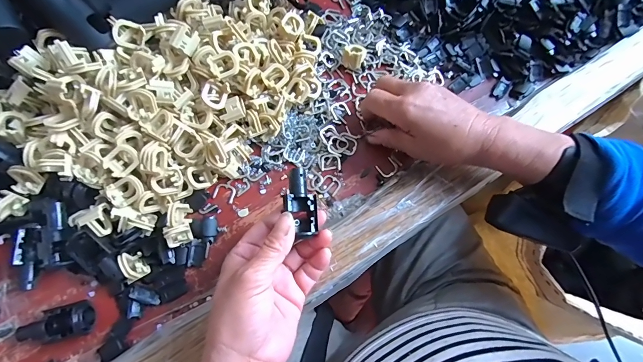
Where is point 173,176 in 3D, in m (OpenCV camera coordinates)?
(-0.129, -0.004, 0.292)

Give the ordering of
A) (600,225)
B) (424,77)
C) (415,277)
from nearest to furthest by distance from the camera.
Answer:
1. (600,225)
2. (424,77)
3. (415,277)

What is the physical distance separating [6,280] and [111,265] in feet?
0.348

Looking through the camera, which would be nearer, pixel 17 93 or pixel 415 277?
pixel 17 93

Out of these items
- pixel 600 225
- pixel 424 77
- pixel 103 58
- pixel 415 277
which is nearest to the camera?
pixel 600 225

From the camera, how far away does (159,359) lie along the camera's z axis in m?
0.261

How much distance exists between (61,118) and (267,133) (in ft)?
0.558

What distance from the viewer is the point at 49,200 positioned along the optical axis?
285 mm

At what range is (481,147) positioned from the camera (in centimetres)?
26.2

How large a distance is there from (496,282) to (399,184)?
0.645 ft

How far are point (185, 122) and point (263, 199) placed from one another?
0.096m

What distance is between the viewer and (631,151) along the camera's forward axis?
0.242 m

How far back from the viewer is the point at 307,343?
0.371m

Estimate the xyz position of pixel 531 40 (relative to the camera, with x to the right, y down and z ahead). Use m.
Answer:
(0.228, -0.152, 0.365)

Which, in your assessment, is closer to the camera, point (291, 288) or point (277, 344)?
point (277, 344)

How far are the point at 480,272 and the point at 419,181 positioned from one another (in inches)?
6.72

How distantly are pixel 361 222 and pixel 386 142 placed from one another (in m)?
0.079

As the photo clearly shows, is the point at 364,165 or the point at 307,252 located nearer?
the point at 307,252

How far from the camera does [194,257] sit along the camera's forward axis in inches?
11.63

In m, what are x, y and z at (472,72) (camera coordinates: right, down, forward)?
(0.161, -0.116, 0.361)

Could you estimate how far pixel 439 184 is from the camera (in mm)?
311

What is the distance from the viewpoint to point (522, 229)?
28.0 centimetres

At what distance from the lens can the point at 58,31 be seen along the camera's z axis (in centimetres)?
28.6
